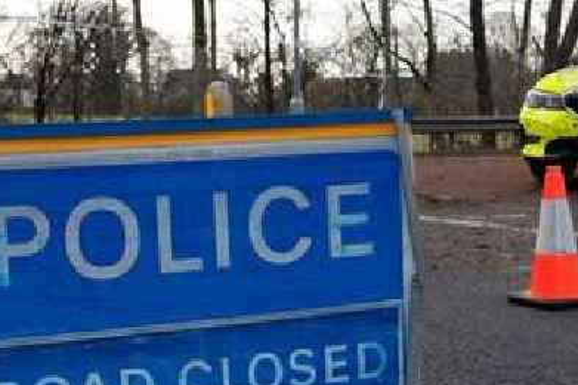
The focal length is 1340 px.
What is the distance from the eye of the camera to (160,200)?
11.6ft

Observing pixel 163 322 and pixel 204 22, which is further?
pixel 204 22

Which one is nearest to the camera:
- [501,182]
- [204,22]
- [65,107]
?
[501,182]

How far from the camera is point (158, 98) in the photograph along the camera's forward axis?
87.1 ft

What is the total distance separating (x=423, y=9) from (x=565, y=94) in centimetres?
2805

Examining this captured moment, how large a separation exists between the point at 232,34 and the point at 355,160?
48.3 m

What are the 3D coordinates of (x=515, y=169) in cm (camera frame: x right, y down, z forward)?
(278, -28, 1635)

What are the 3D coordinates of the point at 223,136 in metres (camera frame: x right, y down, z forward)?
(-0.17, -0.15, 3.62)

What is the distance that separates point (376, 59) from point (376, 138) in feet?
154

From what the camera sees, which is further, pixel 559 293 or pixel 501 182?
pixel 501 182

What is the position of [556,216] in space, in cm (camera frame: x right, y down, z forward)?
(138, 12, 685)

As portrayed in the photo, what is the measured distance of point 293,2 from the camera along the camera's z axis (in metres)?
18.2

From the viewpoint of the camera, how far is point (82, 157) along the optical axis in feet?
11.3

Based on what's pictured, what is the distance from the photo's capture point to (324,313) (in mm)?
3726

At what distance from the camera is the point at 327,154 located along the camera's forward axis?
3758 mm

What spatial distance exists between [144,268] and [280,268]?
0.39 m

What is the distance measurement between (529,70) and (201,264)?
150 ft

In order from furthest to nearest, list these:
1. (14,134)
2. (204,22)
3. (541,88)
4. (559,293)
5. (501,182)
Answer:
(204,22) > (501,182) > (541,88) > (559,293) > (14,134)

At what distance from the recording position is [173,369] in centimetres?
353

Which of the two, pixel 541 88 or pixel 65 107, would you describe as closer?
pixel 541 88

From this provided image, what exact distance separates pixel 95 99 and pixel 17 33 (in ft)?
35.5

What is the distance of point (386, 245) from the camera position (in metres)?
3.84

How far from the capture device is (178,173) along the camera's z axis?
356 centimetres
